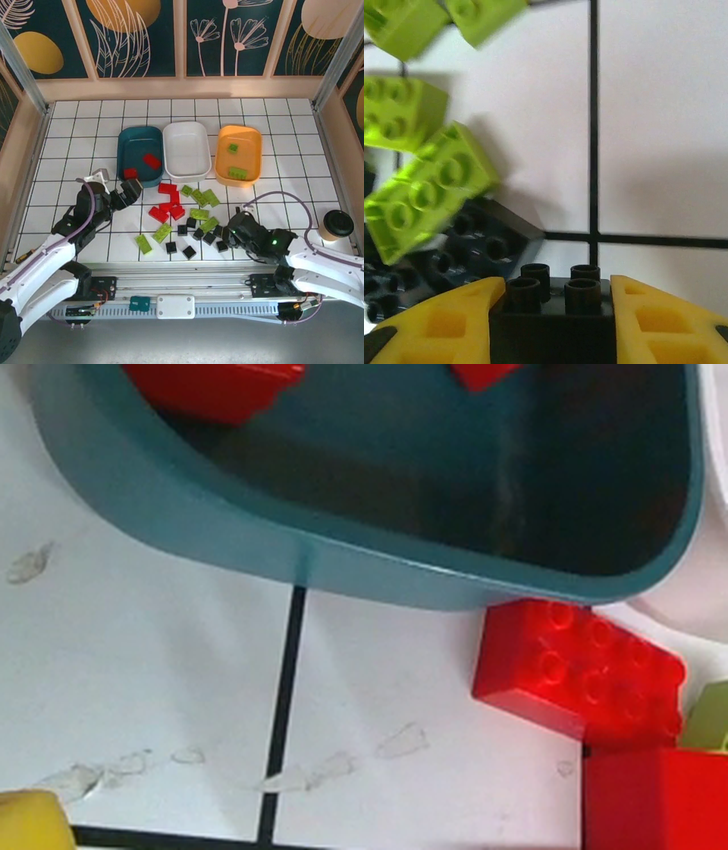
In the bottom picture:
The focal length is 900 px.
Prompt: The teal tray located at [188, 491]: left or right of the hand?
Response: Left

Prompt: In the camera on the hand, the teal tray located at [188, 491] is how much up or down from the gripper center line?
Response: Up 8 mm

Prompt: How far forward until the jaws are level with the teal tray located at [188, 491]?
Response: 66 mm

